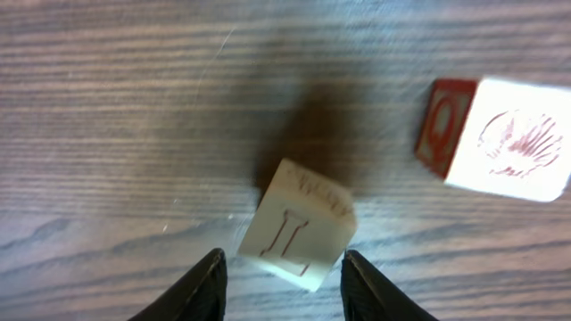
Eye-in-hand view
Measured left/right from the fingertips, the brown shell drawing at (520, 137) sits 6.3 cm right.
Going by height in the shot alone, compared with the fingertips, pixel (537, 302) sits lower.
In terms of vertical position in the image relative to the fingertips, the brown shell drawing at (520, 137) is further up.
